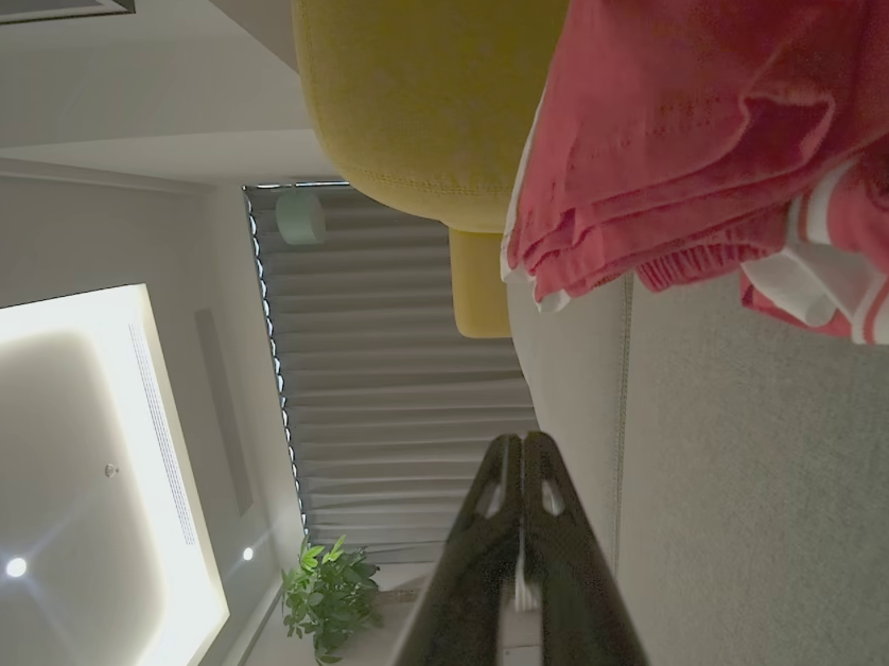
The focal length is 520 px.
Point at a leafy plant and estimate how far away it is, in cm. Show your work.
Pixel: (330, 586)
Edge pixels: (286, 630), (368, 563)
Size in the image = √((368 - 286)² + (630 - 563)²) = 106 px
Actual size ≈ 74.1 cm
Distance from the camera = focal length × actual size / size in the image = 520 × 74.1 / 106 = 363.5 cm
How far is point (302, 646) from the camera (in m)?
3.637
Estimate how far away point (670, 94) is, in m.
0.126
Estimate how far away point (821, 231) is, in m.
0.139
